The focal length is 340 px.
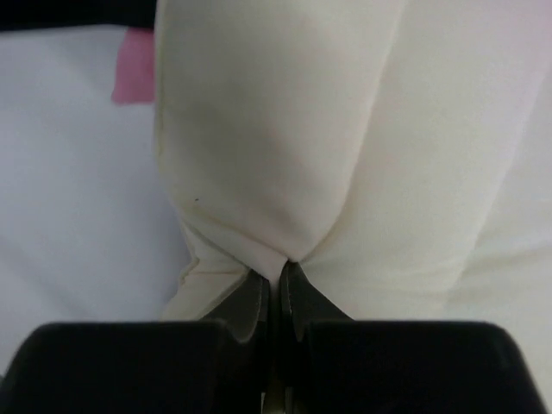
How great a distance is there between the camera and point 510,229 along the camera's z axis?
0.19 metres

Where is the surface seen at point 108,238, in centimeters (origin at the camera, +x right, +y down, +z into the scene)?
(-11.8, 2.0, 23.1)

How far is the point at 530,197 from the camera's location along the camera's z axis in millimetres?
185

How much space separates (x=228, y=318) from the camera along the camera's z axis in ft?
0.26

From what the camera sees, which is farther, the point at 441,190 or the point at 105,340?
the point at 441,190

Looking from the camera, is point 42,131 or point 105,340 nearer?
point 105,340

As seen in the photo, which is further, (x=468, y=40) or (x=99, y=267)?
(x=99, y=267)

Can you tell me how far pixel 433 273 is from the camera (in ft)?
0.60

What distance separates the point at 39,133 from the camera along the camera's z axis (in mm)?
224

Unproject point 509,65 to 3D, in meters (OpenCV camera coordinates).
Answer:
(0.114, -0.072, 0.167)

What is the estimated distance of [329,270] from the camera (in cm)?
16.8

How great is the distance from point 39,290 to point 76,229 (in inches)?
2.15

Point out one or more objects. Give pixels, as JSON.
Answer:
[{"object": "pillow", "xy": [285, 129]}]

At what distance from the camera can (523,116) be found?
0.573ft

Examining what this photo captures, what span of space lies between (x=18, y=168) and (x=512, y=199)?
1.017 feet

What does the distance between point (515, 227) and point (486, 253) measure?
0.02m

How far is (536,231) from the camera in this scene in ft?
0.62

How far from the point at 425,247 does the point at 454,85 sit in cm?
8.3
